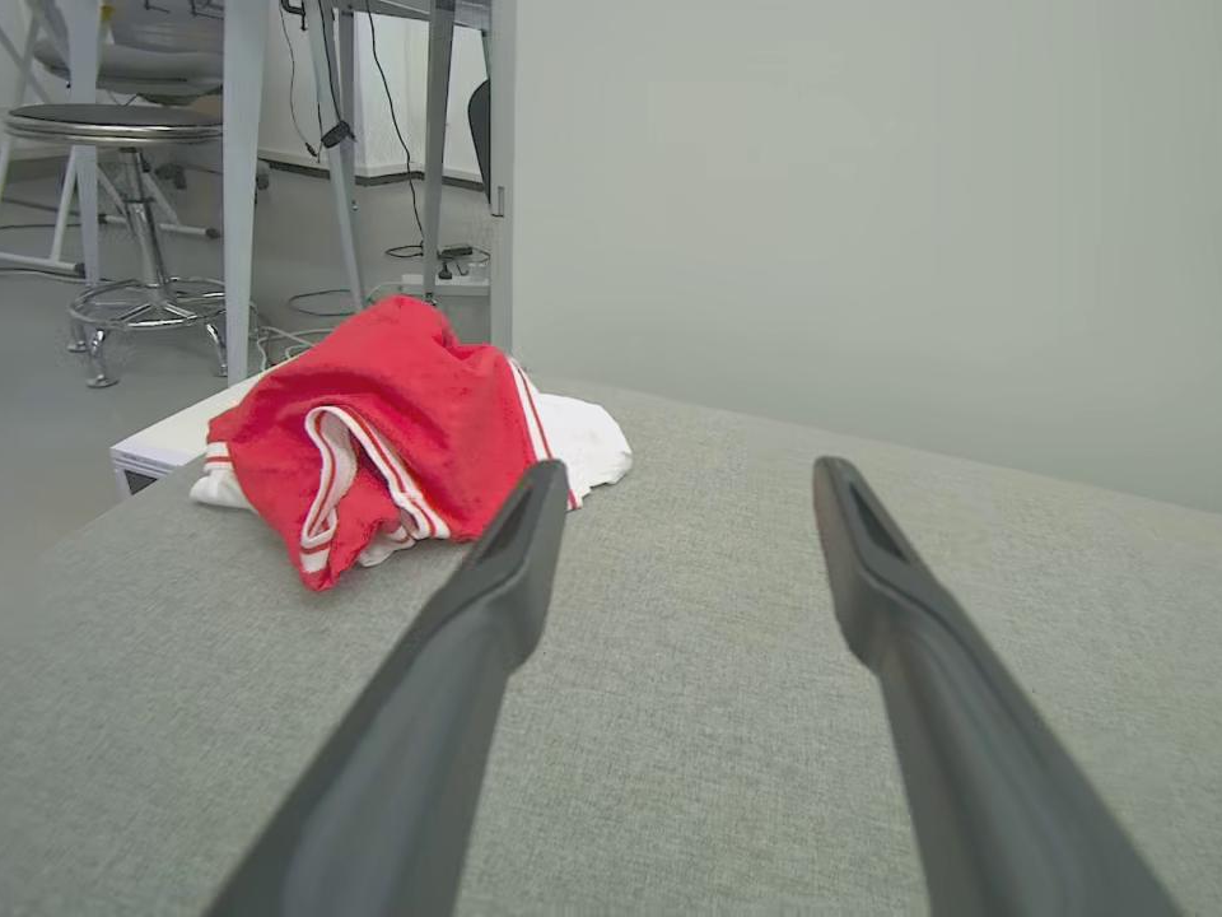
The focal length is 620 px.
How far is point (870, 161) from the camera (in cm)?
60.1
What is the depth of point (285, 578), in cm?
28.5
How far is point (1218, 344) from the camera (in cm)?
58.7
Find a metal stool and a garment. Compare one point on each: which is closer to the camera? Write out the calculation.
Metal stool: pixel (159, 301), depth ≈ 117.0 cm
Garment: pixel (379, 441), depth ≈ 29.5 cm
Comparison: 29.5 < 117.0
Closer to the camera: garment
